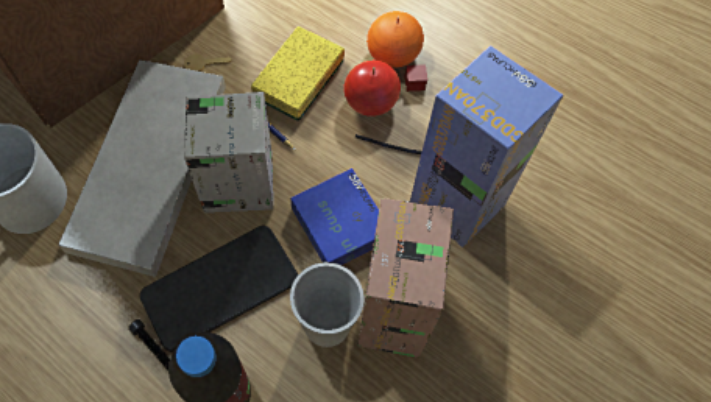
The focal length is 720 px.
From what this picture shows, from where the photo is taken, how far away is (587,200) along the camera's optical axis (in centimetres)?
81.1

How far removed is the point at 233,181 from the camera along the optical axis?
722 mm

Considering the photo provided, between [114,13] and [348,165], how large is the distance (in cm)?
31.3

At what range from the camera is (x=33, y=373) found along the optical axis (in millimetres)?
703

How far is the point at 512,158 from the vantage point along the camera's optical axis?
631 mm

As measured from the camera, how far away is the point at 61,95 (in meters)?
0.80

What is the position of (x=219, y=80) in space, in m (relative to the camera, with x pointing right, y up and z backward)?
(-0.160, 0.143, -0.832)

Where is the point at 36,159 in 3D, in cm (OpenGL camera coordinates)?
(-32.6, 4.2, -69.9)

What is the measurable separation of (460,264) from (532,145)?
16.3cm

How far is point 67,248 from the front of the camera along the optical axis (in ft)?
2.42

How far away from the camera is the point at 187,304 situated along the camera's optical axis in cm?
73.3

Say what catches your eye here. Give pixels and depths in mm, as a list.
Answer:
- sponge (298, 72): 840 mm
- box (337, 218): 759 mm
- mug (0, 172): 775 mm

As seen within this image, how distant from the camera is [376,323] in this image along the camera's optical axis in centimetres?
64.8
